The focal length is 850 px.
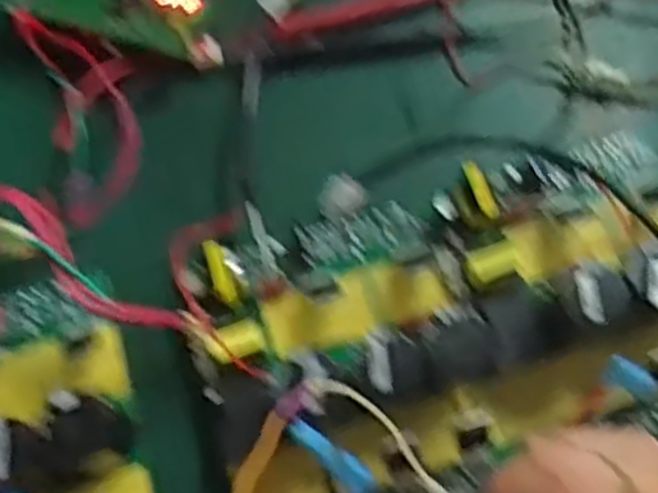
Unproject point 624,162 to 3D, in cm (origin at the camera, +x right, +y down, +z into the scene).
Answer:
(14.7, -4.2, 41.8)

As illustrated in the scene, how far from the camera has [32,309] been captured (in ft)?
1.328

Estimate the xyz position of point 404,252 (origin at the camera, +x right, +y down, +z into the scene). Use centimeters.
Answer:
(3.6, 0.2, 40.8)

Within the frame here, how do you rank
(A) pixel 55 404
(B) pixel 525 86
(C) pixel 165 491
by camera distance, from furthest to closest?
(B) pixel 525 86 > (C) pixel 165 491 > (A) pixel 55 404

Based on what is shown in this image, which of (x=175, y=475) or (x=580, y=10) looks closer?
(x=175, y=475)

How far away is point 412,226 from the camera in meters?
0.412

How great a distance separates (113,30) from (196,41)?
1.66 inches

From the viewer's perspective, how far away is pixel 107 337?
0.403 meters

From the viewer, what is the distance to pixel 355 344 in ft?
1.143

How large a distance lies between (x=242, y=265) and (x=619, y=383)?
17.6 centimetres

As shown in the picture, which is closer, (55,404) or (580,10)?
(55,404)

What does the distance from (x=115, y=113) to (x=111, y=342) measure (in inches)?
4.59

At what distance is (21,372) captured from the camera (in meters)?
0.393

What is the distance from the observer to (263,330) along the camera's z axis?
399mm

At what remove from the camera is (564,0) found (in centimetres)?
44.2

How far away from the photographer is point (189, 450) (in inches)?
15.30

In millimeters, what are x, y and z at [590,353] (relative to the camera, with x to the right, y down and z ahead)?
(117, 47, 382)

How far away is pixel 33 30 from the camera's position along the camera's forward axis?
1.425 ft

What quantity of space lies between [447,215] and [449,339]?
0.070m

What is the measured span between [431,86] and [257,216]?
11.9 cm

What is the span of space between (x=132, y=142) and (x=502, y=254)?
194 millimetres

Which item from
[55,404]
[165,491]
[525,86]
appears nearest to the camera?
[55,404]

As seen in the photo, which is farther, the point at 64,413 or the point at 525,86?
the point at 525,86
